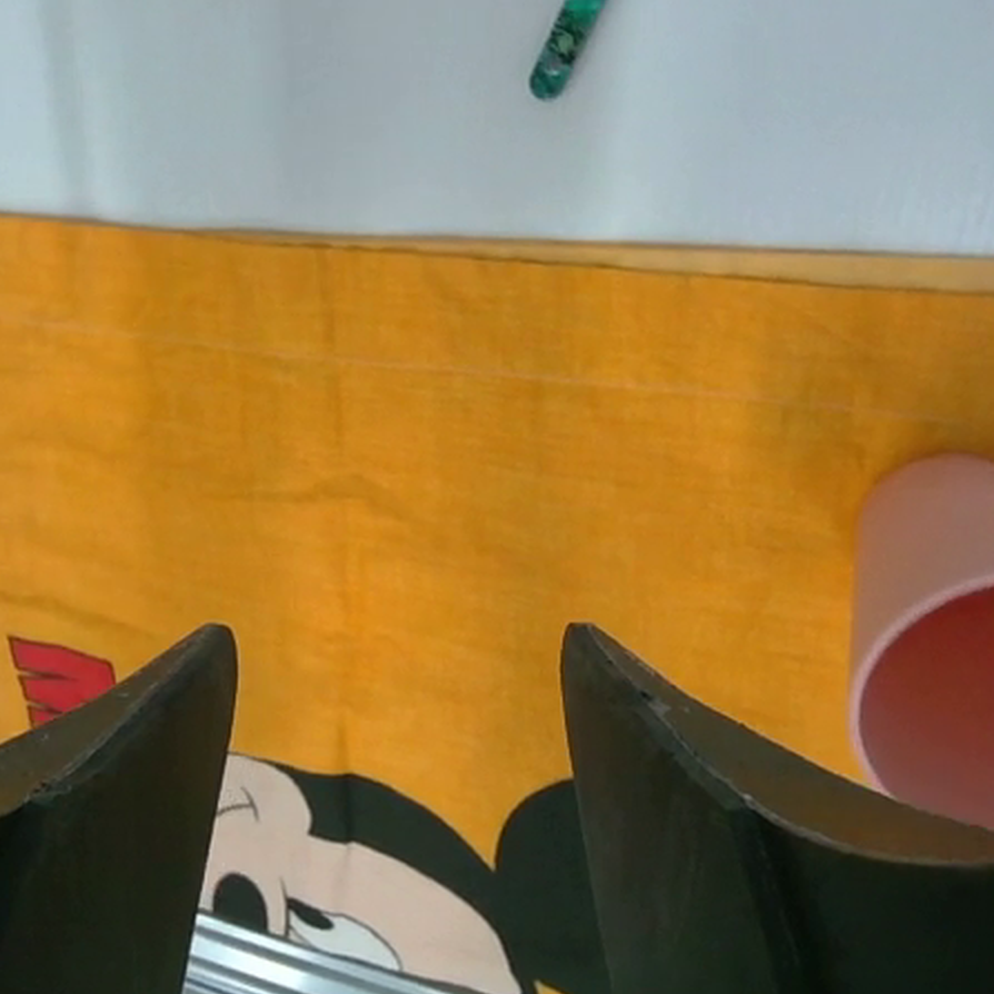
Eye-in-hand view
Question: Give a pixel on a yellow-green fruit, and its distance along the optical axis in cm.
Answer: The camera can't see the yellow-green fruit from here.

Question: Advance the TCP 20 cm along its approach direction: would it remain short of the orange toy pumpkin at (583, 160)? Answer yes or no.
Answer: No orange toy pumpkin in view, so I can't say.

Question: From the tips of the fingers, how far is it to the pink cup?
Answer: 25.4 cm

